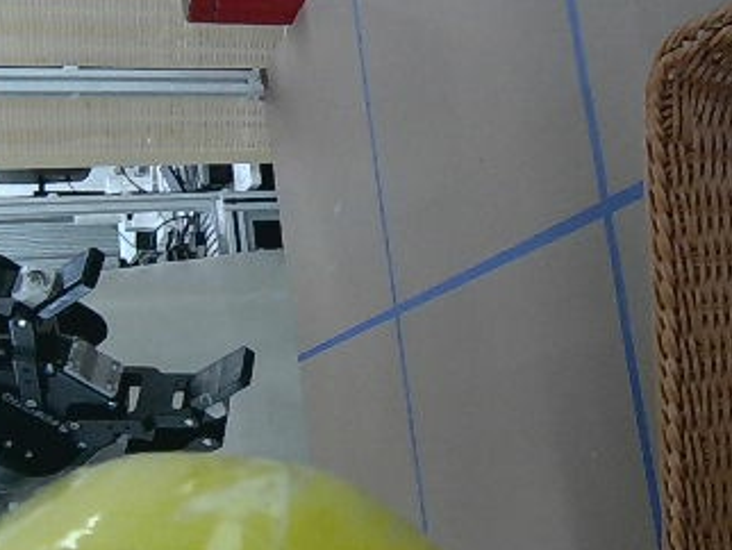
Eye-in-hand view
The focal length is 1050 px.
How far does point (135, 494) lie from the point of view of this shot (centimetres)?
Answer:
11.5
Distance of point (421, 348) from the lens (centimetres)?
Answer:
98.6
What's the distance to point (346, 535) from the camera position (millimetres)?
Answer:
113
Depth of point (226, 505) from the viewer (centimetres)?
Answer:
11.3
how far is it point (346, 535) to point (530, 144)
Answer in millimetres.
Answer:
661
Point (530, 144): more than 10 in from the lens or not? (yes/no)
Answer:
yes
